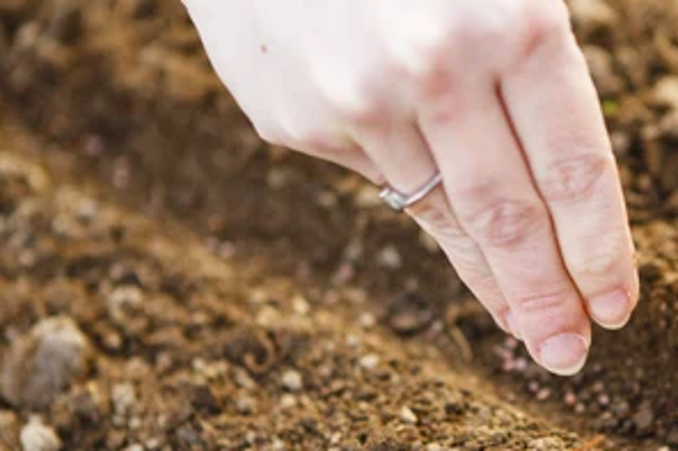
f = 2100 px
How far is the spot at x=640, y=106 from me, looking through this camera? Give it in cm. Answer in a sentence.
The z-distance from the camera to the spot at x=640, y=106 is 55.1 cm.

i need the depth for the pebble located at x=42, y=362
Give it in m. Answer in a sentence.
The camera is separated from the pebble located at x=42, y=362 by 0.525 m.

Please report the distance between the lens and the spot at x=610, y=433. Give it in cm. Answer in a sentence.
The camera is separated from the spot at x=610, y=433 by 50.3 cm.

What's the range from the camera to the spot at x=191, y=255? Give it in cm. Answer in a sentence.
Measured from the camera, the spot at x=191, y=255 is 56.0 cm away.

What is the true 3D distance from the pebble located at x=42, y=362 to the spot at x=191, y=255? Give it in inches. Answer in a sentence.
The direct distance between the pebble located at x=42, y=362 and the spot at x=191, y=255 works out to 2.1 in.

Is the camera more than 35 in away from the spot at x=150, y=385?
nope

